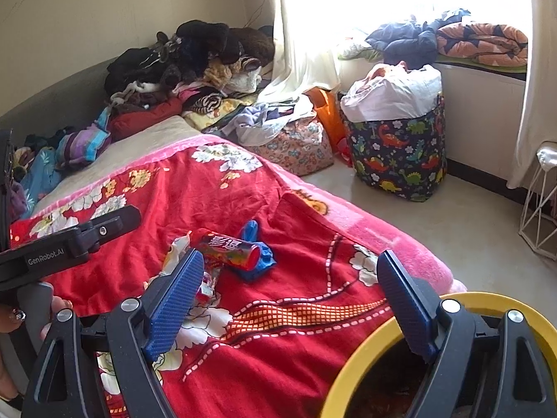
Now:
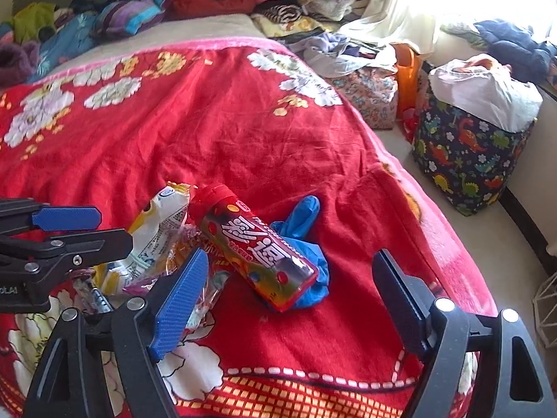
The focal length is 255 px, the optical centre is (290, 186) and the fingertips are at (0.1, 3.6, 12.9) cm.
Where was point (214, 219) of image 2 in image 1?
[204, 242]
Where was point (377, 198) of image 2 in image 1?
[287, 208]
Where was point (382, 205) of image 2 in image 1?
[291, 210]
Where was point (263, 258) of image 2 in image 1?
[230, 247]
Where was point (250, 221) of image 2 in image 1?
[221, 236]
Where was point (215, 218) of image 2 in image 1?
[204, 241]
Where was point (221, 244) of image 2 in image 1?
[210, 250]
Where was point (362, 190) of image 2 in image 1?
[278, 207]
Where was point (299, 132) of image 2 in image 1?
[237, 193]
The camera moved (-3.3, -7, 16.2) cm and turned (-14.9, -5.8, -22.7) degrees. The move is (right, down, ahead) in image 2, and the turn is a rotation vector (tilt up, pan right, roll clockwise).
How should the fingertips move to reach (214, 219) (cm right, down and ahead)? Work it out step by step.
Match in image 1: (204, 242)
Lens distortion: small
With the camera's turn undone = (204, 242) rotated by (14.9, 5.8, 22.7) degrees = (230, 145)
Parallax in y = 145 - 219 = -74 px
Pixels from centre = 145 - 186 = -41 px
Depth = (focal length · move down - pixels from centre · move ahead) / parallax = (255 · (-7) - (-41) · 16.2) / (-74) = (-1785 - (-664.2)) / (-74) = -1120.8 / (-74) = 15.1 cm
Right of the camera ≈ -4.7 cm
Down from the camera ≈ 2.0 cm
From the fingertips = (right, down, depth) - fingertips = (-4.7, 2.0, 15.1) - (0.1, 3.6, 12.9) = (-4.8, -1.6, 2.2) cm
Between the fingers? no
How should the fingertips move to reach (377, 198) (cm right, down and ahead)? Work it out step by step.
Match in image 1: (287, 208)
Lens distortion: small
With the camera's turn undone = (287, 208) rotated by (14.9, 5.8, 22.7) degrees = (317, 145)
Parallax in x = 317 - 377 = -60 px
Pixels from centre = 317 - 290 = 27 px
Depth = (focal length · move right - pixels from centre · move ahead) / parallax = (255 · (-3.3) - 27 · 16.2) / (-60) = (-841.5 - 437.4) / (-60) = -1278.9 / (-60) = 21.3 cm
Right of the camera ≈ 7.6 cm
Down from the camera ≈ 1.0 cm
From the fingertips = (right, down, depth) - fingertips = (7.6, 1.0, 21.3) - (0.1, 3.6, 12.9) = (7.5, -2.6, 8.4) cm
Between the fingers? no
